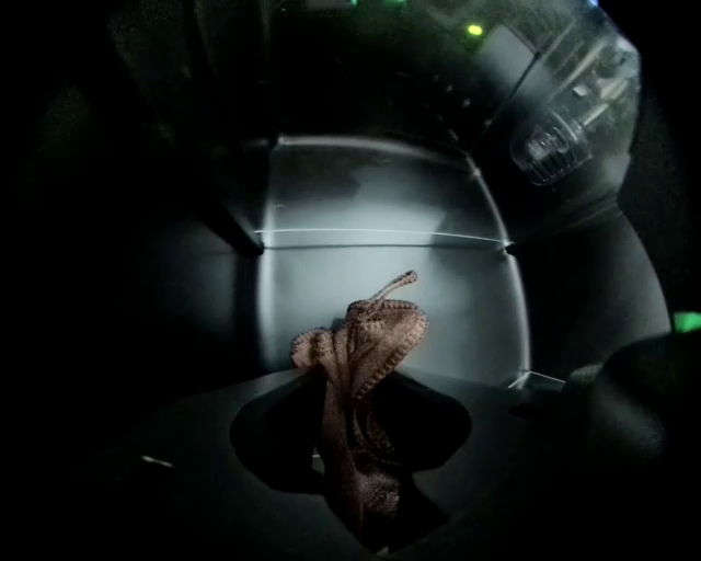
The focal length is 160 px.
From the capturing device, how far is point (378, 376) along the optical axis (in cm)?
8.0

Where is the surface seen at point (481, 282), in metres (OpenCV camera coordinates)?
(0.146, 0.005, 0.157)

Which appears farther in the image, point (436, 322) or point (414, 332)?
point (436, 322)

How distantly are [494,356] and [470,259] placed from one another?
0.367 feet

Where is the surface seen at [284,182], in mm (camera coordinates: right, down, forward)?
(-64, -92, 141)

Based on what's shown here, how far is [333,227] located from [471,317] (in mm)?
162

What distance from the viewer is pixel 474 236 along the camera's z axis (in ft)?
0.547

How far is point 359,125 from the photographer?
17.2 cm

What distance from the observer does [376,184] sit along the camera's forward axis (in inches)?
6.12

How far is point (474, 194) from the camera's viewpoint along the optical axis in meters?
0.183

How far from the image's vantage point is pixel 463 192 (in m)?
0.179

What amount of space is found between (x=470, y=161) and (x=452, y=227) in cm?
15.7

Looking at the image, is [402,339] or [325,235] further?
[325,235]

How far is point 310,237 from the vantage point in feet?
0.438

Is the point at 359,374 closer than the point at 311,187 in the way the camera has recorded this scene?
Yes

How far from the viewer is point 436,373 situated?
0.410 feet

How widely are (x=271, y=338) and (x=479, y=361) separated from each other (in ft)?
0.640

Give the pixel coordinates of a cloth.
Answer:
[372, 333]
